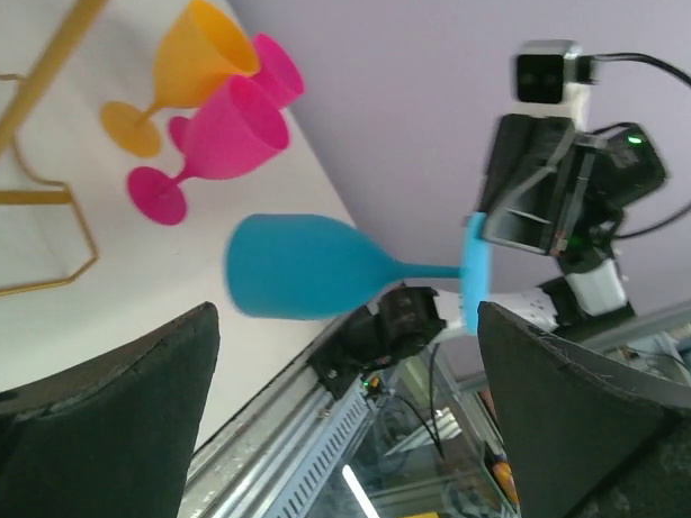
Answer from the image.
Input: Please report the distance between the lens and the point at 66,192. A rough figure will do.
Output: It's 14 in away.
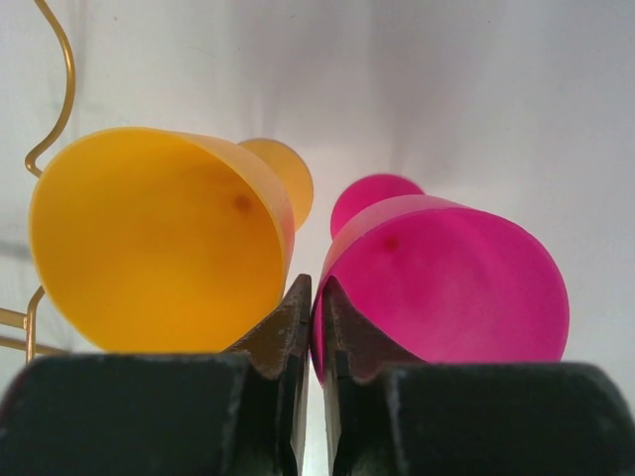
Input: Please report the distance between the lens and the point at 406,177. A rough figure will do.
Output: It's 11 in away.
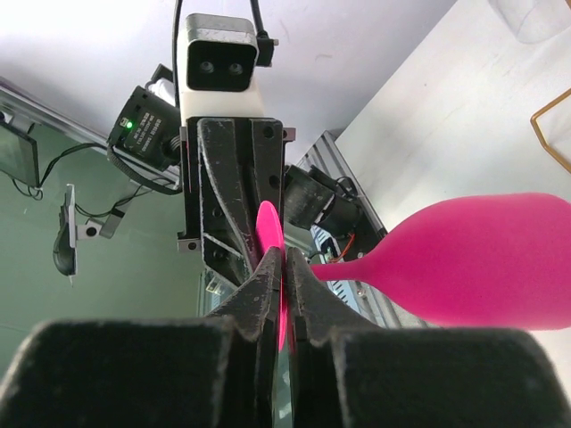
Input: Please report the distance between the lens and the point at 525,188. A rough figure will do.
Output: It's 15 in away.
